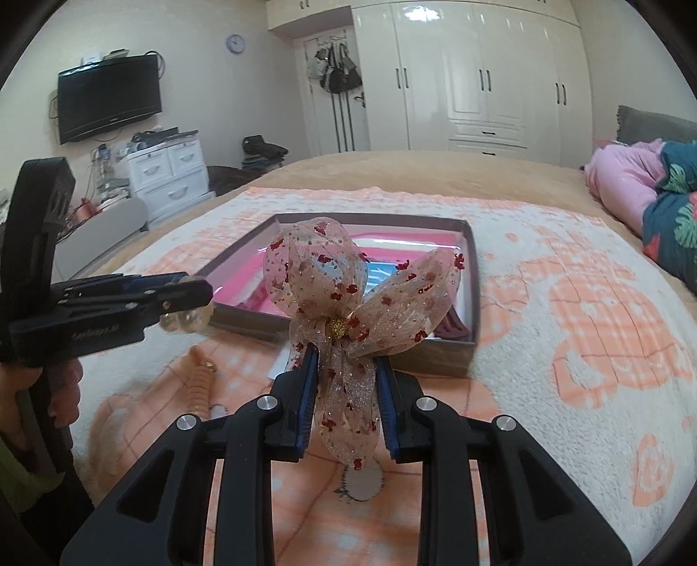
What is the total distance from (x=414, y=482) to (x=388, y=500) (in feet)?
0.06

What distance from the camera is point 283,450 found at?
0.06 m

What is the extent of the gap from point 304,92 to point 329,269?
3597mm

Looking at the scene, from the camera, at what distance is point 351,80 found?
2367mm

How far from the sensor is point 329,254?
0.354 feet

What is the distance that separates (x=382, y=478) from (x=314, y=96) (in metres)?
3.59

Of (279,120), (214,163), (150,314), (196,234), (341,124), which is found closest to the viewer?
(150,314)

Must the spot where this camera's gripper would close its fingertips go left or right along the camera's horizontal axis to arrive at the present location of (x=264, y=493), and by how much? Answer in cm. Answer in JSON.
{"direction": "left", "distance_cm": 2.0}

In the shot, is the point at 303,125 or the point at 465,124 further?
the point at 303,125

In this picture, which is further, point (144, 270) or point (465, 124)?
point (465, 124)

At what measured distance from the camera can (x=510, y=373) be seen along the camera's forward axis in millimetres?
167

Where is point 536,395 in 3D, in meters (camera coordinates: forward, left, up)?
(0.142, -0.136, -0.078)

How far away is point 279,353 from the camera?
0.20 meters

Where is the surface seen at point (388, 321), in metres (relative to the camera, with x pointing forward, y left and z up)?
(0.103, -0.017, -0.014)

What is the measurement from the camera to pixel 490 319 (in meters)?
0.22

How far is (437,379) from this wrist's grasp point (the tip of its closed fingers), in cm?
8.9

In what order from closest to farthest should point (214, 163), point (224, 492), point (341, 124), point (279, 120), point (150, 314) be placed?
point (224, 492), point (150, 314), point (214, 163), point (279, 120), point (341, 124)

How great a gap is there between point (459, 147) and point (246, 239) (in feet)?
8.03

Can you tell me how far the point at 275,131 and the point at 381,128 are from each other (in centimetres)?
114.3

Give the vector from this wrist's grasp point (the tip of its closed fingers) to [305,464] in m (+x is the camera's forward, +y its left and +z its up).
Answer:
(0.006, 0.025, -0.071)

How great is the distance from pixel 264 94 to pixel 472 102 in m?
2.06

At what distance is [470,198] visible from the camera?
525 mm

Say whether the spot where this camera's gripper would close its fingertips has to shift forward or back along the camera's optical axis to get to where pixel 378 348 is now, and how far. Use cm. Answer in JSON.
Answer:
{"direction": "back", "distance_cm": 2.8}

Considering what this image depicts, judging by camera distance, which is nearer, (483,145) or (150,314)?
(150,314)

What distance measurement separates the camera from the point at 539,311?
21.3cm

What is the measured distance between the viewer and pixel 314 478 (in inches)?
4.98

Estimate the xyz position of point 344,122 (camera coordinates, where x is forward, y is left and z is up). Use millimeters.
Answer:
(2784, 16, 1968)
